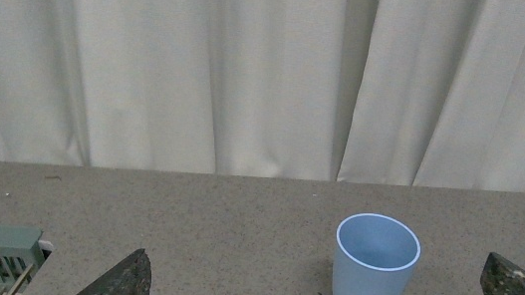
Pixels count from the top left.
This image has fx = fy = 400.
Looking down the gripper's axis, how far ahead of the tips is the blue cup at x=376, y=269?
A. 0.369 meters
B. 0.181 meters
B

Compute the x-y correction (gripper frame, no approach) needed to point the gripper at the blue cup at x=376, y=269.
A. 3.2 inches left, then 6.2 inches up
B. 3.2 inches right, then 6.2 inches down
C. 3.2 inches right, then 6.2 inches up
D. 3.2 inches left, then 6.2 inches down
B

